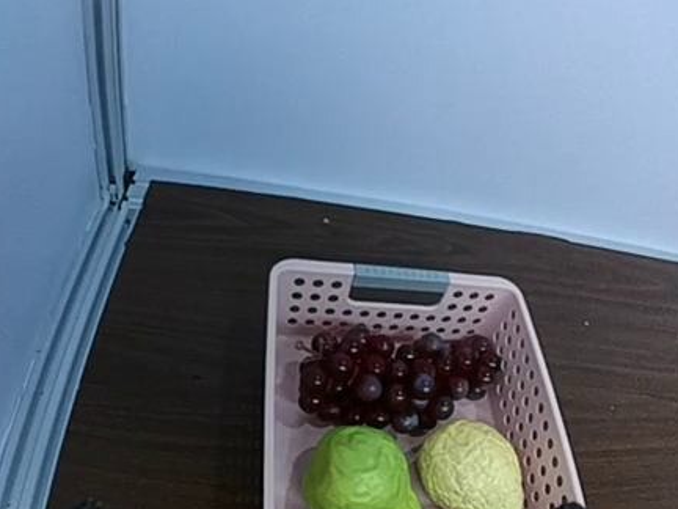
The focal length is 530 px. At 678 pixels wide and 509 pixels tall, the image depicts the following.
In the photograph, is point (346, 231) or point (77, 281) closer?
point (77, 281)

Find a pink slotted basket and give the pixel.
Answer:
(278, 391)

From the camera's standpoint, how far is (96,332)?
0.417 meters

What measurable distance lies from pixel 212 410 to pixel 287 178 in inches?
11.80

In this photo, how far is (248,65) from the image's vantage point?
0.507 m

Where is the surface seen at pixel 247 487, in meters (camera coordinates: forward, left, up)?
(0.354, 0.066, -0.168)

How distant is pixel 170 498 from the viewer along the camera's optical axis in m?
0.335

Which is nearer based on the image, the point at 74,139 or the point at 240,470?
the point at 240,470

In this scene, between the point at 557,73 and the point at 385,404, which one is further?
the point at 557,73

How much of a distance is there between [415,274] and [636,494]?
0.293m

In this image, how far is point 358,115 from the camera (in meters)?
0.550

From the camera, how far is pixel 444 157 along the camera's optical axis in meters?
0.587

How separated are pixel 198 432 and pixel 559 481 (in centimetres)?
26.7

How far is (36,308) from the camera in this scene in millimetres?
425

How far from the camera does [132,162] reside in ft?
1.910

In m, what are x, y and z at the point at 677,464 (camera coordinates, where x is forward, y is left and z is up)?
(0.427, -0.339, -0.206)

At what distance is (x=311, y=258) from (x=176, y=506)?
0.276 m

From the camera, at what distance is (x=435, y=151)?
581 millimetres
